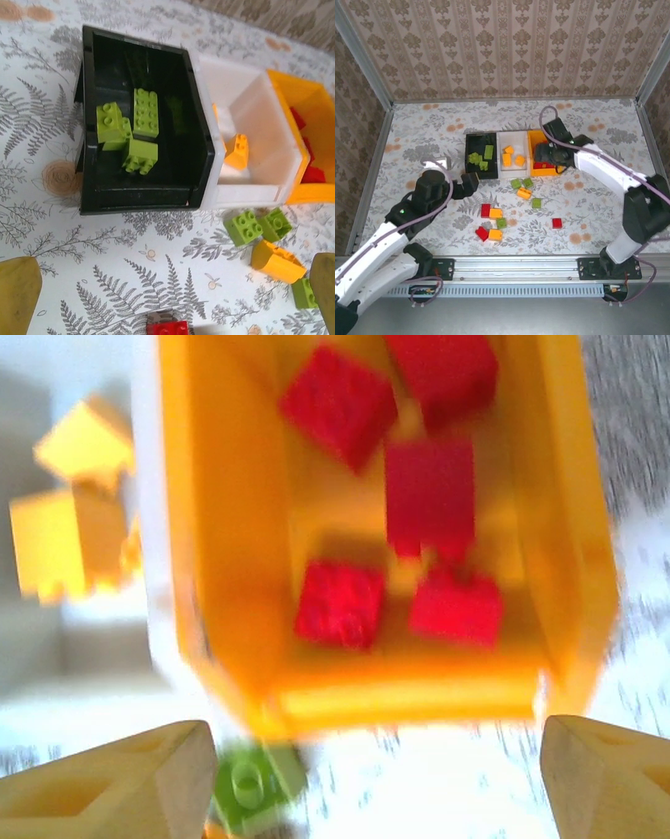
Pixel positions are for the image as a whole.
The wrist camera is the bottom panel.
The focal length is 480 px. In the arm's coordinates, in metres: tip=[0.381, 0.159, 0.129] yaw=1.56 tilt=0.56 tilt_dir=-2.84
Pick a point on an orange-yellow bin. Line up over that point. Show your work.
Orange-yellow bin: at (393, 692)
Where the gripper would land: (415, 680)
Error right in the picture ≈ -0.008 m
Error up in the picture ≈ -0.003 m
Picture right, in the arm's axes = (cos(yaw), sin(yaw)) = (cos(1.56), sin(1.56)) = (0.011, 1.000)
Picture up, in the arm's axes = (-sin(yaw), cos(yaw)) = (-1.000, 0.011)
Move = error right × picture right + error up × picture up = -0.008 × (0.011, 1.000) + (-0.003) × (-1.000, 0.011) = (0.003, -0.008) m
New position = tip + move = (0.381, 0.159) + (0.003, -0.008) = (0.384, 0.151) m
Distance to move = √(0.003² + (-0.008)²) = 0.009 m
Lined up already (within 0.02 m)? 0.009 < 0.02, so yes
